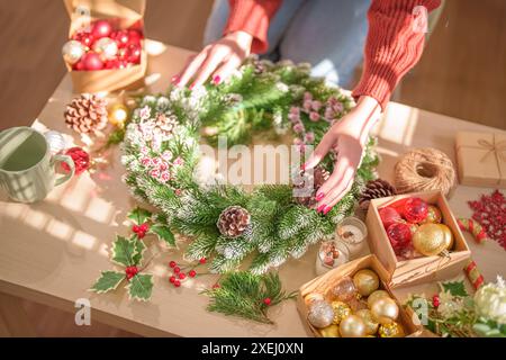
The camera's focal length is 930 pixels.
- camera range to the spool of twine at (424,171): 1.41 m
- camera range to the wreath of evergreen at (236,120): 1.45 m
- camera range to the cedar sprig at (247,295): 1.30 m
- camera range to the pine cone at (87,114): 1.43 m
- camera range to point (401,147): 1.47 m
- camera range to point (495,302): 1.19 m
